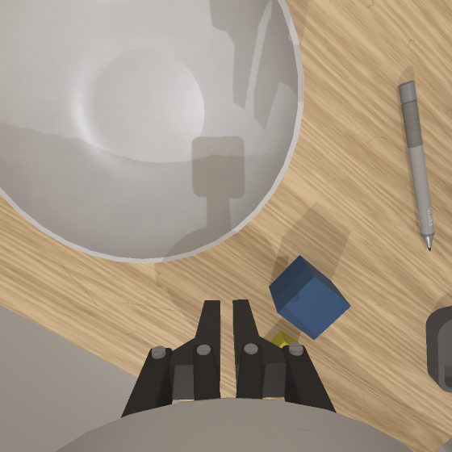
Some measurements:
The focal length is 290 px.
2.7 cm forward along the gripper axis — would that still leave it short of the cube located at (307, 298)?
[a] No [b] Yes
b
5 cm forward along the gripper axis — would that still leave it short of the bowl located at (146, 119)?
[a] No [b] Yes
b
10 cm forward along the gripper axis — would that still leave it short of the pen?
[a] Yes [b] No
b
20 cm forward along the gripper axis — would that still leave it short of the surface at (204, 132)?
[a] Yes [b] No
b
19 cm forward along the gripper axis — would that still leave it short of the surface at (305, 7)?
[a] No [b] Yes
a
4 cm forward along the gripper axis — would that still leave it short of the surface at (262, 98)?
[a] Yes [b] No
a
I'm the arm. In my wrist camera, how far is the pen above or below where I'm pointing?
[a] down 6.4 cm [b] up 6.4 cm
b
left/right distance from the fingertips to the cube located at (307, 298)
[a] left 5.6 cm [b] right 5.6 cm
b
